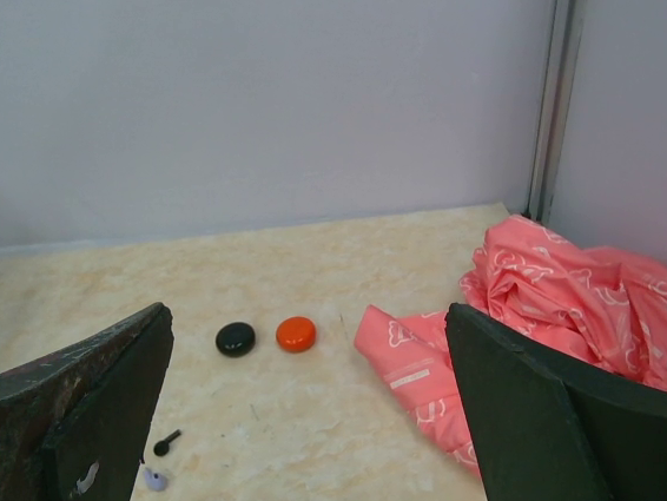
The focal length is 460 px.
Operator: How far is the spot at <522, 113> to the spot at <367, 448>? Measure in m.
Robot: Going straight from the spot at <522, 113> to the spot at <367, 448> covers 0.530 metres.
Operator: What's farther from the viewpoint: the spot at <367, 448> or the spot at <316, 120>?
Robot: Between the spot at <367, 448> and the spot at <316, 120>, the more distant from the lens is the spot at <316, 120>.
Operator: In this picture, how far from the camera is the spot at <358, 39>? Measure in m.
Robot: The spot at <358, 39> sits 0.631 metres from the camera.
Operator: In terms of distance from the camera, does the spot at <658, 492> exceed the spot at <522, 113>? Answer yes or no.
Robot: No
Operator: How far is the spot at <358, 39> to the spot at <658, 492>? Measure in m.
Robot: The vector from the spot at <358, 39> to the spot at <658, 492> has a length of 0.653 metres.
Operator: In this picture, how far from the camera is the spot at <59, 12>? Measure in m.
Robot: Measured from the camera, the spot at <59, 12> is 0.608 metres away.
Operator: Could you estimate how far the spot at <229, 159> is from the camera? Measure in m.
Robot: The camera's distance to the spot at <229, 159> comes out to 0.732 metres.
